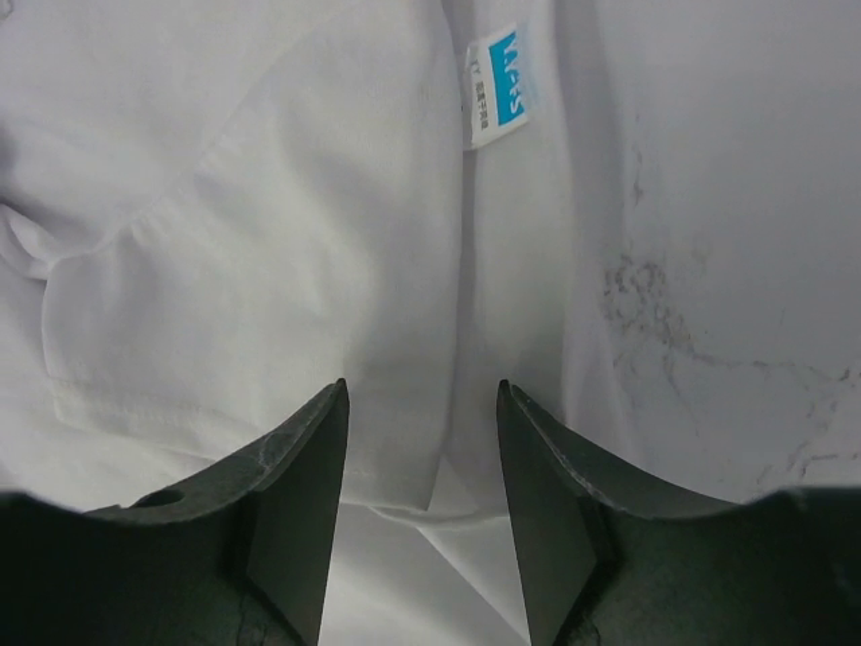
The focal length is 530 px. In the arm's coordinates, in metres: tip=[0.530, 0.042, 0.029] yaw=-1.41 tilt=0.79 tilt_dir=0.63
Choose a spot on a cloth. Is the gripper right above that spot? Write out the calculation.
Cloth: pixel (252, 221)
Going straight down, the gripper lands at: (429, 392)
Offset right in the picture ≈ -0.067 m
Offset up in the picture ≈ 0.049 m
Picture right, in the arm's axes = (cos(yaw), sin(yaw)) = (cos(-1.41), sin(-1.41)) = (0.160, -0.987)
Picture up, in the arm's axes = (-sin(yaw), cos(yaw)) = (0.987, 0.160)
Move = offset right × picture right + offset up × picture up = -0.067 × (0.160, -0.987) + 0.049 × (0.987, 0.160) = (0.038, 0.074) m
New position = tip + move = (0.530, 0.042) + (0.038, 0.074) = (0.568, 0.116) m
Distance to move = √(0.038² + 0.074²) = 0.083 m
Lined up (within 0.02 m)? 0.083 ≥ 0.02, so no
